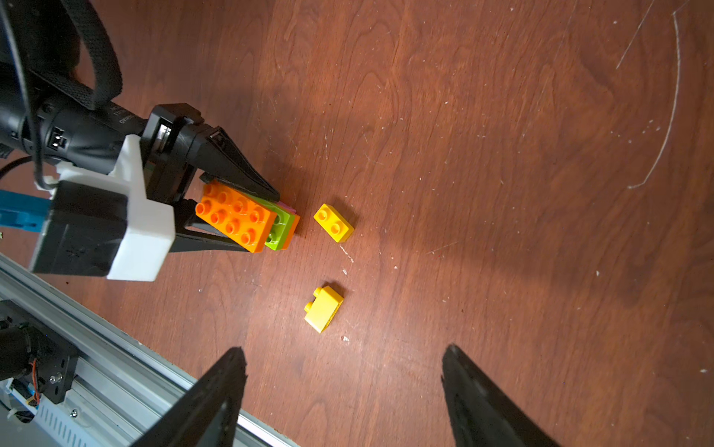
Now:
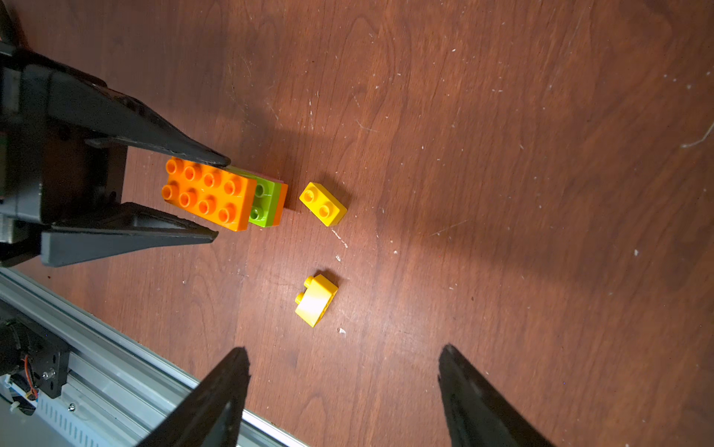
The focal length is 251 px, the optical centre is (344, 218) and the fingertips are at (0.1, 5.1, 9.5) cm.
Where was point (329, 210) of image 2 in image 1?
[340, 227]
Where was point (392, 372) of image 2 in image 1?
[390, 379]
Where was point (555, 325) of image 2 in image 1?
[534, 336]
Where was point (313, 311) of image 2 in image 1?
[320, 320]
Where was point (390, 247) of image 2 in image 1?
[391, 263]
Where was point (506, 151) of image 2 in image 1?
[489, 184]
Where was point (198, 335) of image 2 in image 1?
[209, 341]
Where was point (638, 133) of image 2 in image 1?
[594, 175]
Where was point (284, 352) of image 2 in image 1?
[290, 359]
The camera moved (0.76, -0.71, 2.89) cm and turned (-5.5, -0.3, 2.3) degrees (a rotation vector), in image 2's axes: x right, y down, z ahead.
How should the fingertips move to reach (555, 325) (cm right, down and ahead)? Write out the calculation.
Match in image 1: (534, 336)
Lens distortion: small, but non-square pixels can throw off triangulation
Depth by eye ≈ 15.6 cm
Right of the camera ≈ 13.1 cm
Down from the camera ≈ 6.2 cm
From the fingertips = (right, down, depth) - fingertips = (13.1, 6.2, 15.6) - (0.1, 5.1, 9.5) = (13.0, 1.1, 6.1) cm
Between the fingers? no
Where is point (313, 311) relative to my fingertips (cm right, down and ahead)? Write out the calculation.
Match in image 1: (320, 320)
Lens distortion: small, but non-square pixels can throw off triangulation
Depth by eye ≈ 19.4 cm
Right of the camera ≈ -2.4 cm
Down from the camera ≈ 6.7 cm
From the fingertips = (right, down, depth) - fingertips = (-2.4, 6.7, 19.4) - (0.1, 5.1, 9.5) = (-2.5, 1.6, 9.9) cm
Between the fingers? no
